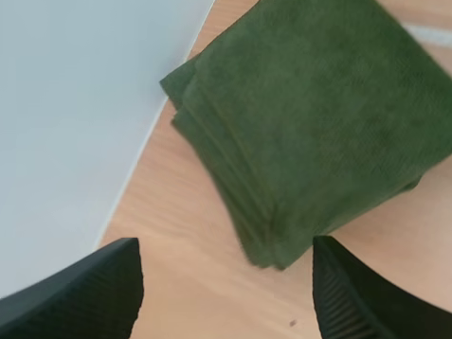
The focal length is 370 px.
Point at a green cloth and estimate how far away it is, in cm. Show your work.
Location: (316, 114)
Endpoints: (214, 182), (408, 35)
Apparent span = √((408 − 214)² + (182 − 35)²) = 243 px
True span ≈ 18.4 cm
Depth = focal length × true span / apparent span = 370 × 18.4 / 243 = 28.0 cm
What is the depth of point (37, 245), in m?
0.292
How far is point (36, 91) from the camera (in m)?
0.247
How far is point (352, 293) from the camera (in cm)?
7.6
